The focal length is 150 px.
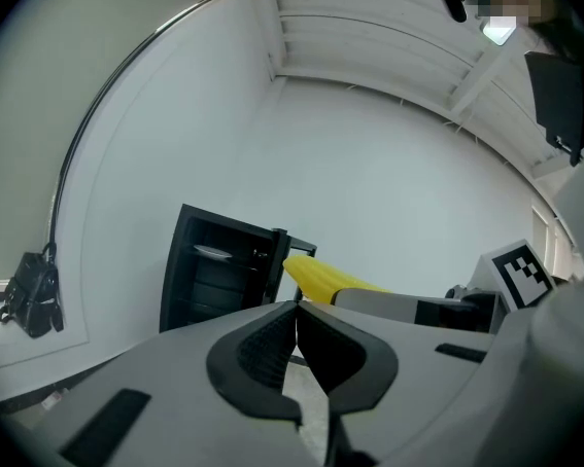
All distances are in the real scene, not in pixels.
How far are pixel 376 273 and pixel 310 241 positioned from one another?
1.895 ft

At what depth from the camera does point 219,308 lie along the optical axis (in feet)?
2.666

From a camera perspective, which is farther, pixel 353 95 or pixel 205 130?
pixel 353 95

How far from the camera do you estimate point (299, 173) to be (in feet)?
3.987

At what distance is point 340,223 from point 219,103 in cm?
126.4

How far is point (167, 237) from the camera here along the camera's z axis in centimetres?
81.9

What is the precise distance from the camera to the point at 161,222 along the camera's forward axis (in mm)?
758

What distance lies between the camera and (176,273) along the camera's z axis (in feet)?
1.599

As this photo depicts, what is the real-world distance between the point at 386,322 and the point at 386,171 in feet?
4.638

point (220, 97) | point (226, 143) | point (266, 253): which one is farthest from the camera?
point (226, 143)

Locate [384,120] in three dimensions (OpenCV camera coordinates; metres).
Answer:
(0.886, -1.070, 1.140)

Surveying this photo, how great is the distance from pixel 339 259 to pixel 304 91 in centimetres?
171.1

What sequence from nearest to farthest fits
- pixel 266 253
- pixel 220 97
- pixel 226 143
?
pixel 266 253, pixel 220 97, pixel 226 143

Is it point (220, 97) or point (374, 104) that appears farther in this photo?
point (374, 104)

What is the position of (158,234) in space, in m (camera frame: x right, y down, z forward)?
(-0.782, 0.012, 0.751)

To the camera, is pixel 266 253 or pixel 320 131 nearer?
pixel 266 253

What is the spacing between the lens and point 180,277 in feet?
1.773

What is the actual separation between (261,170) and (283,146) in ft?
0.964

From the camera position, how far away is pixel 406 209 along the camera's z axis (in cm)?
109.4

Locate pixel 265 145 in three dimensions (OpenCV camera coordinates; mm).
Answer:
(-243, -787, 1260)

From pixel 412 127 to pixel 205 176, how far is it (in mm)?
1921

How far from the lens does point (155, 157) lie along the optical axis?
59.8cm

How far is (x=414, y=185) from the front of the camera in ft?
3.567
